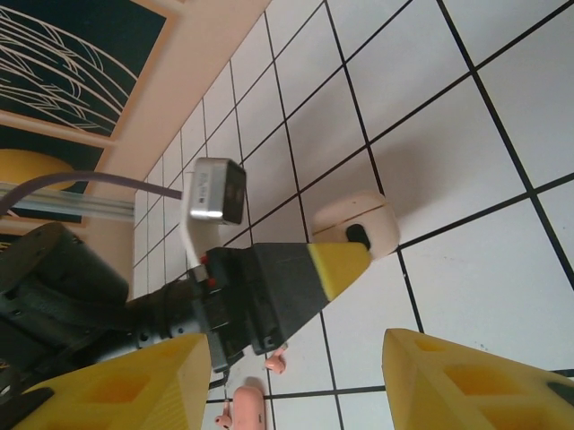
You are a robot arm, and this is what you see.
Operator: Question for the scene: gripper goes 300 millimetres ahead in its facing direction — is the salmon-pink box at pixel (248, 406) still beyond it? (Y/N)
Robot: N.
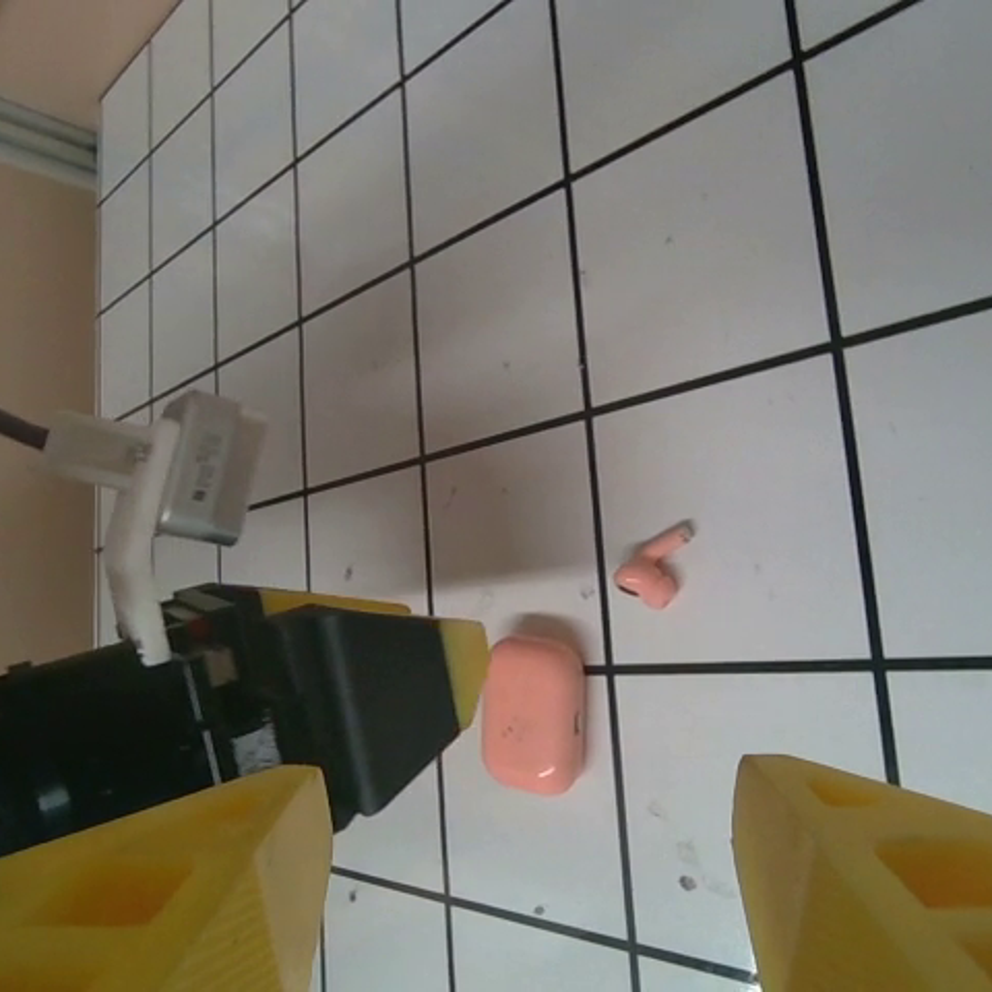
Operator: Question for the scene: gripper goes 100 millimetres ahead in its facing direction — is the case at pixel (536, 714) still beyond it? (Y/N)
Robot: Y.
